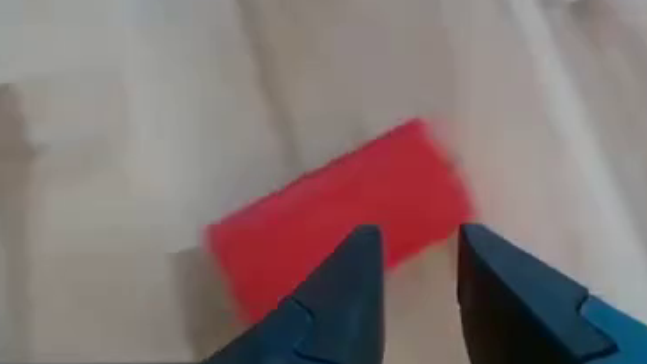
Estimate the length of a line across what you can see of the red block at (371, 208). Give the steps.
Actual size ≈ 6.1 cm
Edge pixels: (230, 282), (452, 167)
Size in pixels = √((452 − 230)² + (282 − 167)²) = 250 px
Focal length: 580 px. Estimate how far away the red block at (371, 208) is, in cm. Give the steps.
Depth = focal length × actual size / size in pixels = 580 × 6.1 / 250 = 14.2 cm
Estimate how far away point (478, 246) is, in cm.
9.3
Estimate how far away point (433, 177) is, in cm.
14.3
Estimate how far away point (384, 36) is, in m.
0.18
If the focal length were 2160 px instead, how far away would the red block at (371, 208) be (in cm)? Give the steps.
Depth = focal length × actual size / size in pixels = 2160 × 6.1 / 250 = 52.7 cm
